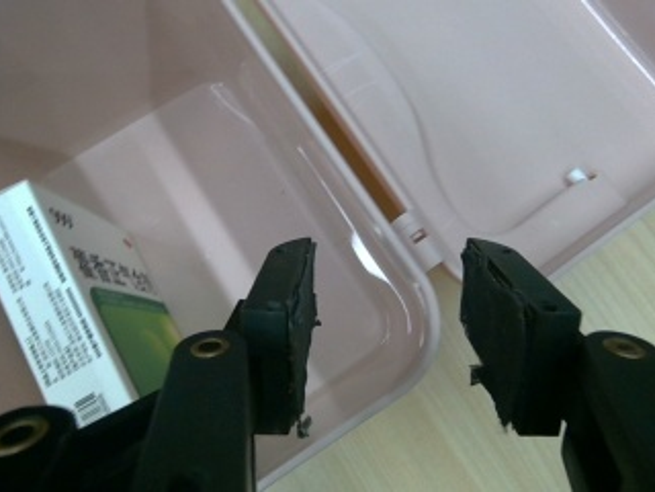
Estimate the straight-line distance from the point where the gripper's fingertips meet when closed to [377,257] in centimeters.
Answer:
4.5

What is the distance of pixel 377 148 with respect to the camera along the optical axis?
0.540ft

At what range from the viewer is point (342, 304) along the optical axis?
26.6 centimetres

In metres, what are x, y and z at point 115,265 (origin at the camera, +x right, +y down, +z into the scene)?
(-0.106, 0.010, 0.227)

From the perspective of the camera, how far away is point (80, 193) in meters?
0.283

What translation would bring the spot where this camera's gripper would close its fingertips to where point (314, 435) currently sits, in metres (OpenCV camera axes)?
(-0.018, 0.052, 0.025)

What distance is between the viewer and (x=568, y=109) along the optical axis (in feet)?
0.628

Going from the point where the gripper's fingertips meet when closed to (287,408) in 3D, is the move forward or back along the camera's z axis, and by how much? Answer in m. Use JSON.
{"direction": "back", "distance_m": 0.034}

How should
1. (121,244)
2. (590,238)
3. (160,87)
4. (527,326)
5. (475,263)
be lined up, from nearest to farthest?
1. (527,326)
2. (475,263)
3. (590,238)
4. (121,244)
5. (160,87)

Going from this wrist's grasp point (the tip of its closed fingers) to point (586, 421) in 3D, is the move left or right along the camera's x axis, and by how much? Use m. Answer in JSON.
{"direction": "right", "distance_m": 0.024}

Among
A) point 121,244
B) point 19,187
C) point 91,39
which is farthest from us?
point 121,244

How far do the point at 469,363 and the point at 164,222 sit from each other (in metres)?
0.203

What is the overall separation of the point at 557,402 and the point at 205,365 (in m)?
0.058

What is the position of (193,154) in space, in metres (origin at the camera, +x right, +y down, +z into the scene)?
(-0.085, -0.058, 0.286)

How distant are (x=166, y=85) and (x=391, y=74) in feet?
0.524

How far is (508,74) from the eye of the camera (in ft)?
0.635

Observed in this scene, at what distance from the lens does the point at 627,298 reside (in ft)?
0.852

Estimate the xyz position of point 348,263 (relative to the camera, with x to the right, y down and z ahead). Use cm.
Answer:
(1.3, 1.1, 27.1)

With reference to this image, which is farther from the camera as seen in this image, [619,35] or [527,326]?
[619,35]

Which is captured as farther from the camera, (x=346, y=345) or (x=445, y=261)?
(x=346, y=345)

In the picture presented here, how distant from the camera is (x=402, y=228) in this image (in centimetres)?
14.1

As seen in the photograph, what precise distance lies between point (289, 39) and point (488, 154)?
0.301ft

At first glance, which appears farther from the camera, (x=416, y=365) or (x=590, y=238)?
(x=590, y=238)

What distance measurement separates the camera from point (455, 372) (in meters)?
0.257

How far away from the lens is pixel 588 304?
260mm

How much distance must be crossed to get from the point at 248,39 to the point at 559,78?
137 millimetres

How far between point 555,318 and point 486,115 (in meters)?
0.141
